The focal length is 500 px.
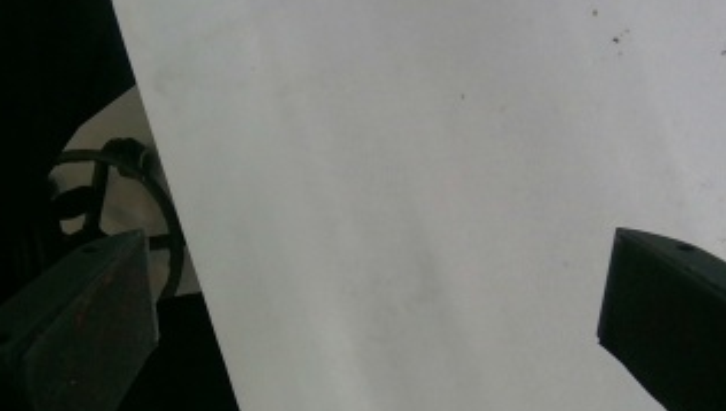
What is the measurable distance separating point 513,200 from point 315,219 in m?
0.078

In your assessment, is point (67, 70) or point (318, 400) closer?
point (318, 400)

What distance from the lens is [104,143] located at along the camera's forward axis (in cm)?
82.8

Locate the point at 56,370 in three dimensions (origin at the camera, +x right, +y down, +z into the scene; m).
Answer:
(-0.040, 0.022, 0.062)

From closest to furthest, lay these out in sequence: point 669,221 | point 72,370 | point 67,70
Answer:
point 72,370 → point 669,221 → point 67,70

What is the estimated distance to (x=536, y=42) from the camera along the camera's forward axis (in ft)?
0.661

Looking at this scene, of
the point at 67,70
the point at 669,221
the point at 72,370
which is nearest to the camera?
the point at 72,370

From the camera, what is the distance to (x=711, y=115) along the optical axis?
199 millimetres

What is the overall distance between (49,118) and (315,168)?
0.967ft

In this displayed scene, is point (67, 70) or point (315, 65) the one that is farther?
point (67, 70)

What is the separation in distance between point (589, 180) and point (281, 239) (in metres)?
0.123

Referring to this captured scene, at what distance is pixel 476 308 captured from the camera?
0.200 metres

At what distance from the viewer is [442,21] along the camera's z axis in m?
0.203

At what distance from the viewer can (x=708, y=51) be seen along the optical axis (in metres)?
0.200

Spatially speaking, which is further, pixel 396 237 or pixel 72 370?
pixel 396 237

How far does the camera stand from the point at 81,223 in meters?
0.746

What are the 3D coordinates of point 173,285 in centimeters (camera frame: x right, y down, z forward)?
(-30.4, 12.9, 78.2)

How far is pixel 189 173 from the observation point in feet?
0.667

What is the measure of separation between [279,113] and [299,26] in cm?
3.6

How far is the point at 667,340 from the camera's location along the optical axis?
8.3 cm

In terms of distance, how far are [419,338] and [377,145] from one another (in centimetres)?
7.9

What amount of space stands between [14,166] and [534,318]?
0.369 m

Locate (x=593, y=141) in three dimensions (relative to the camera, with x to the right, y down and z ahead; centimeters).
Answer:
(8.9, -2.5, 20.0)
